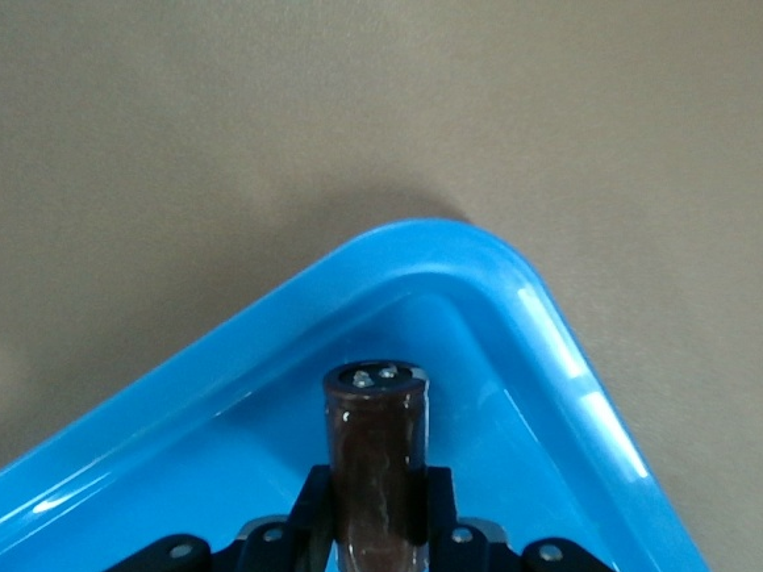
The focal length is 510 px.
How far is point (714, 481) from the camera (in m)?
0.182
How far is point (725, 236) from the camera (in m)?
0.160
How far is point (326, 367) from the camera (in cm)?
16.3
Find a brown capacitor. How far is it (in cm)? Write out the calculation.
Position in the image: (376, 400)
Endpoints: (332, 474), (424, 474)
Size in the image = 424 − 332 = 92 px
Real size ≈ 2.5 cm
Distance from the camera = focal length × real size ÷ size in the image = 510 × 2.5 ÷ 92 = 13.9 cm
